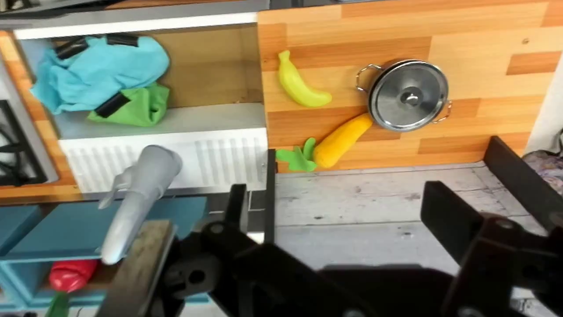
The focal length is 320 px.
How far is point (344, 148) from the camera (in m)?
0.468
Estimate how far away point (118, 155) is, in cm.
51.8
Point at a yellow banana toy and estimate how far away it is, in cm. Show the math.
Position in the image: (302, 90)
Edges: (279, 63), (320, 106)
Apparent span = √((320 - 279)² + (106 - 63)²) = 59 px
Real span ≈ 8.0 cm
Depth = focal length × real span / apparent span = 320 × 8.0 / 59 = 43.4 cm
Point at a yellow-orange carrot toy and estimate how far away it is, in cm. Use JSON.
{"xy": [343, 141], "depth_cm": 46.4}
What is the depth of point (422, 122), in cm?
44.1
